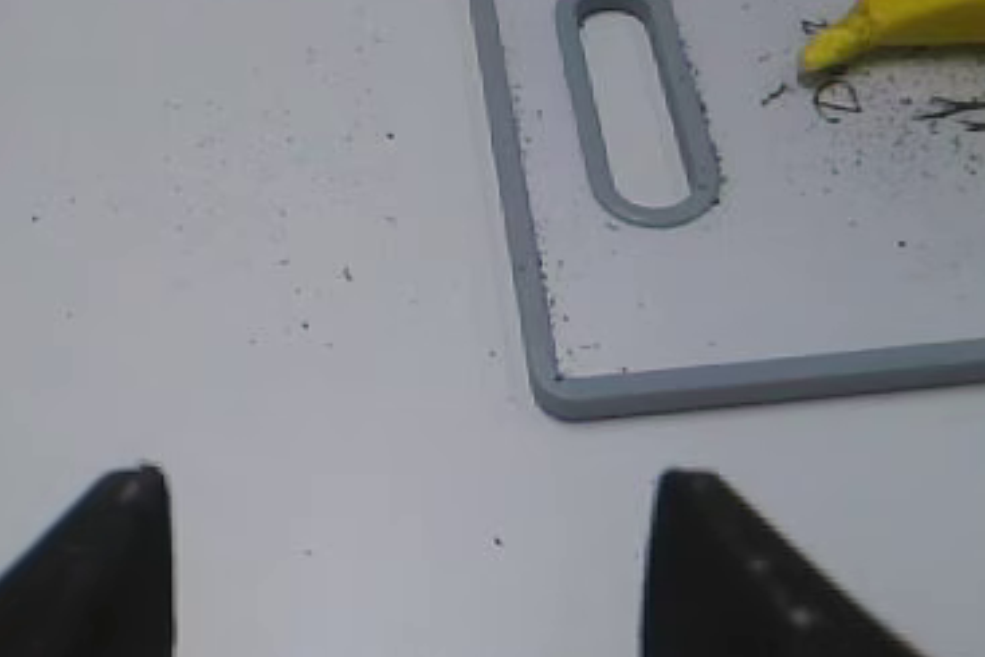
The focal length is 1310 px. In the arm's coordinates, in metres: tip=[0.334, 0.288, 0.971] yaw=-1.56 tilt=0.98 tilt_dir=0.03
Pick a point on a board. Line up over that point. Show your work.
Board: at (779, 288)
Spot straight below the gripper: below the picture
Error right in the picture ≈ 0.104 m
Error up in the picture ≈ 0.163 m
Picture right, in the arm's axes = (cos(yaw), sin(yaw)) = (cos(-1.56), sin(-1.56)) = (0.011, -1.000)
Picture up, in the arm's axes = (-sin(yaw), cos(yaw)) = (1.000, 0.011)
Move = error right × picture right + error up × picture up = 0.104 × (0.011, -1.000) + 0.163 × (1.000, 0.011) = (0.164, -0.102) m
New position = tip + move = (0.334, 0.288) + (0.164, -0.102) = (0.498, 0.186) m
Length of the move = √(0.164² + (-0.102)²) = 0.193 m
Lined up to begin with (within 0.02 m)? 0.193 ≥ 0.02, so no
